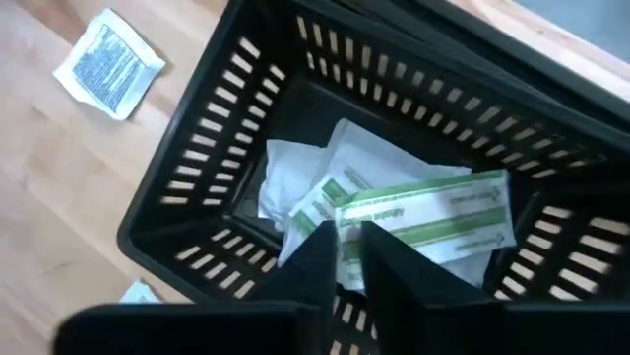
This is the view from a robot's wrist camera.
Would a rule saying the gripper must be to the right of the adhesive bandage packet at (447, 215), in the camera's view, be satisfied?
Answer: no
Is it true that the adhesive bandage packet at (447, 215) is anywhere but the left half of the image?
Answer: yes
